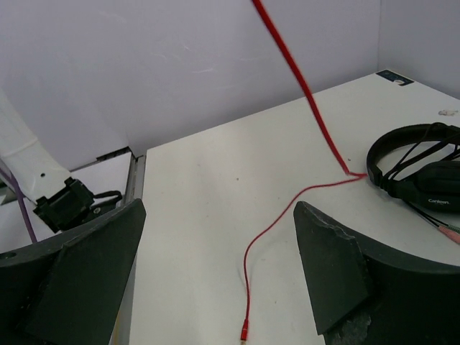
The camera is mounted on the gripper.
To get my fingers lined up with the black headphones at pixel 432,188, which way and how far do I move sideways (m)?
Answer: right 0.271 meters
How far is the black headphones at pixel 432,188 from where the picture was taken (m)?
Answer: 0.365 meters
